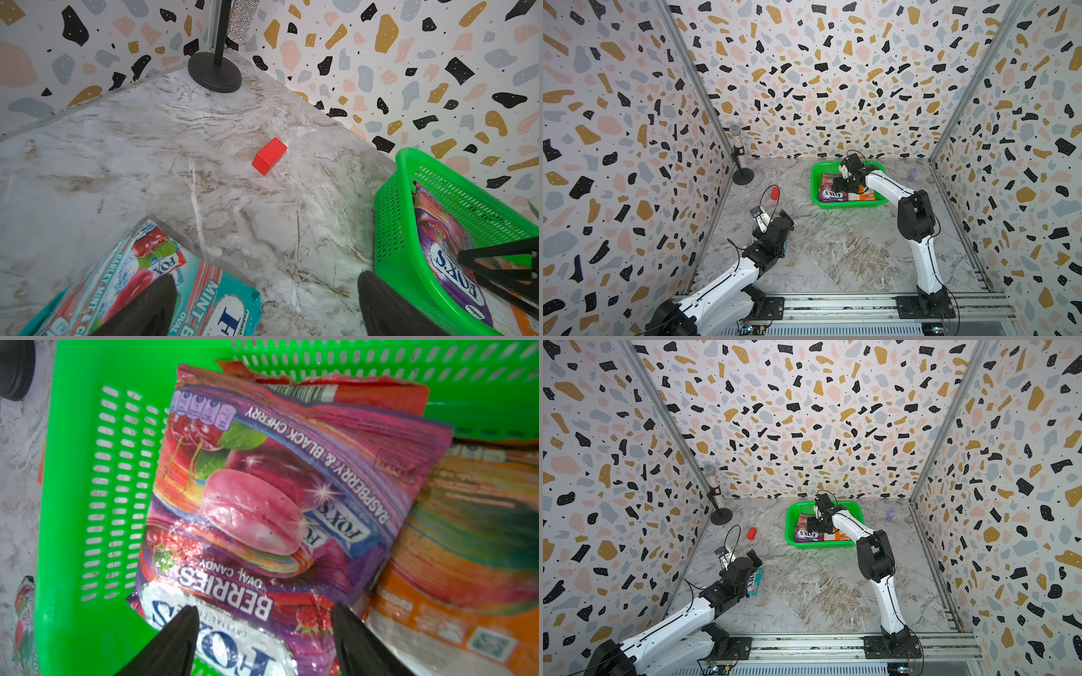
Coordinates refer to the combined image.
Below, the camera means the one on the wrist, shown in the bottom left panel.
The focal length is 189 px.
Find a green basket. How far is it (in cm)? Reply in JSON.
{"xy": [73, 485], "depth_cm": 10.4}
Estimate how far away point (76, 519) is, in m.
0.11
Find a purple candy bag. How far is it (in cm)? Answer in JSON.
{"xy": [262, 485], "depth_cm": 8.1}
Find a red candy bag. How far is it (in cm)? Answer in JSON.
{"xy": [379, 395], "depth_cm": 8.7}
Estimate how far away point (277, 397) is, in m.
0.09
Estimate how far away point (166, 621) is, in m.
0.11
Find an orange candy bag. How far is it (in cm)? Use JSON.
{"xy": [466, 543], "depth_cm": 7.3}
